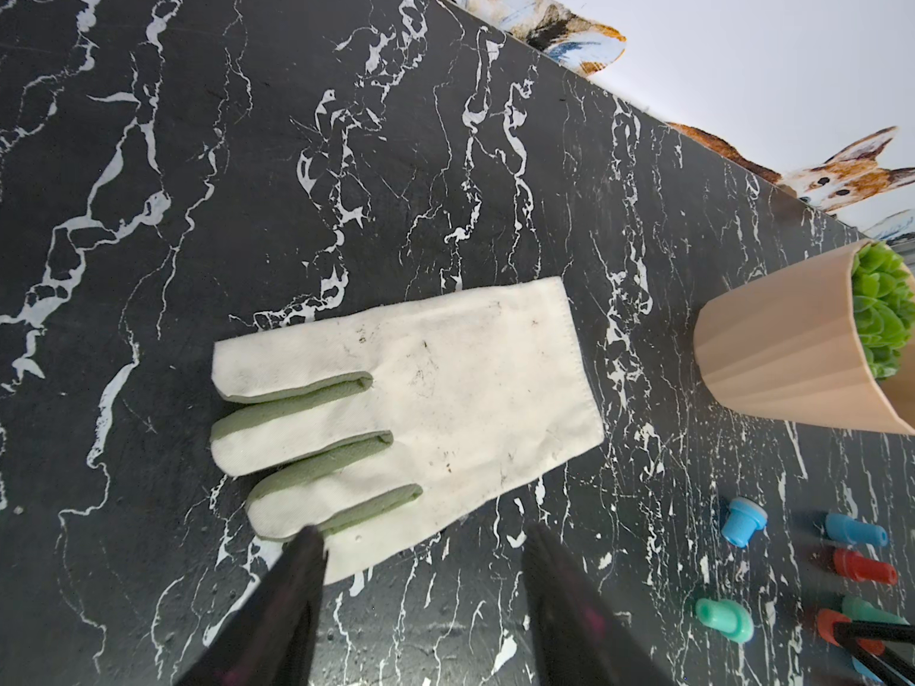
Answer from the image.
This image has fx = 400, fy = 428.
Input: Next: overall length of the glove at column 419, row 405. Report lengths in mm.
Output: 251 millimeters
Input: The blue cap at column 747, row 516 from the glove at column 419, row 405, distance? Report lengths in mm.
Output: 315 millimeters
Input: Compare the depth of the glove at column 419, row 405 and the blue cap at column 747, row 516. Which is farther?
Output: the blue cap
